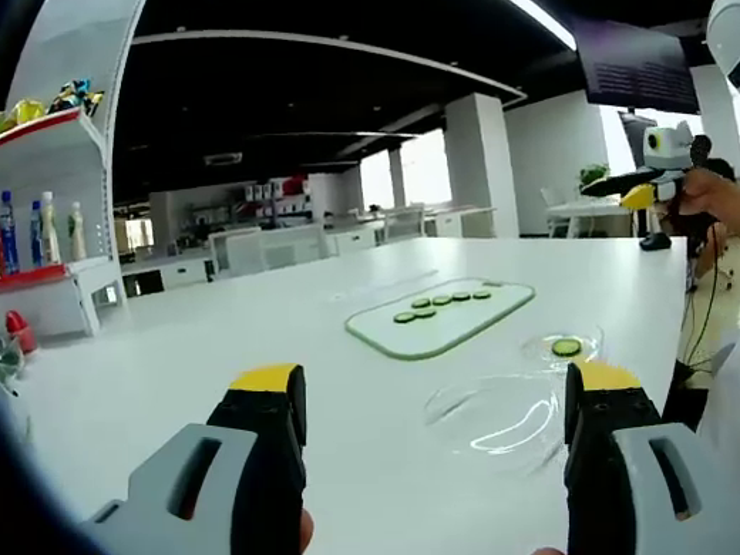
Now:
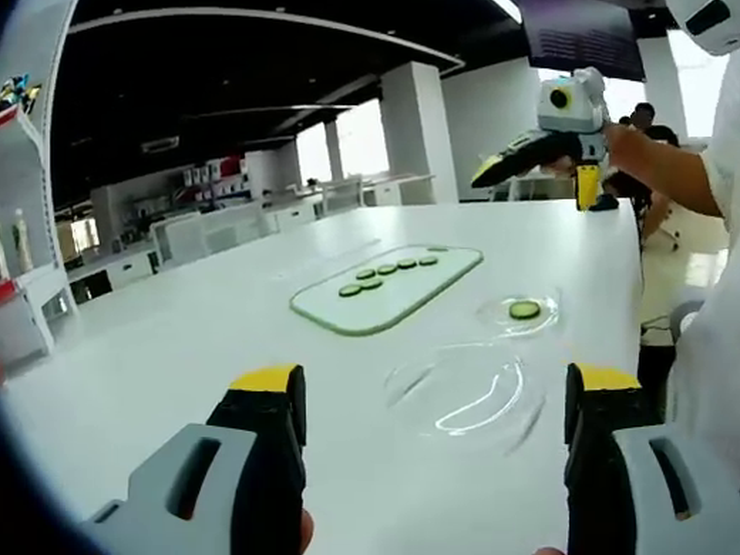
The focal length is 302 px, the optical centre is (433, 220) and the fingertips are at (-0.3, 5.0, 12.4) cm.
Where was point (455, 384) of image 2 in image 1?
[493, 411]
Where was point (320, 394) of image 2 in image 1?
[358, 409]
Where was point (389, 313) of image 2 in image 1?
[439, 342]
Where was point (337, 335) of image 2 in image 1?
[388, 357]
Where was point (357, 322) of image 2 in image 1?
[408, 347]
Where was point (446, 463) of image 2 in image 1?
[474, 480]
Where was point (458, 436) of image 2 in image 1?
[490, 455]
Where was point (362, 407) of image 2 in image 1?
[401, 423]
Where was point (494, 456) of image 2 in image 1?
[519, 476]
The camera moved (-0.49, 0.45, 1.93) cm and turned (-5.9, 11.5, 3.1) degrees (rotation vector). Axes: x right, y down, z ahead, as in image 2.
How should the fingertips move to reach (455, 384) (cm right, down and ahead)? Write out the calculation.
Same point in image 1: (493, 411)
Lens distortion: too large to triangulate
Depth by eye ≈ 21.1 cm
Right of the camera ≈ 1.8 cm
Down from the camera ≈ 12.8 cm
Offset = (right, down, depth) - fingertips = (1.8, 12.8, 21.1) - (-0.3, 5.0, 12.4) = (2.1, 7.8, 8.7) cm
Would closing now pinch that exact spot? no
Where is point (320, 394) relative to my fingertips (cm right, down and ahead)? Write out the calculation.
Same point in image 1: (358, 409)
Lens distortion: too large to triangulate
Depth by eye ≈ 21.0 cm
Right of the camera ≈ -9.4 cm
Down from the camera ≈ 14.6 cm
Offset = (right, down, depth) - fingertips = (-9.4, 14.6, 21.0) - (-0.3, 5.0, 12.4) = (-9.1, 9.6, 8.6) cm
Would closing now pinch that exact spot? no
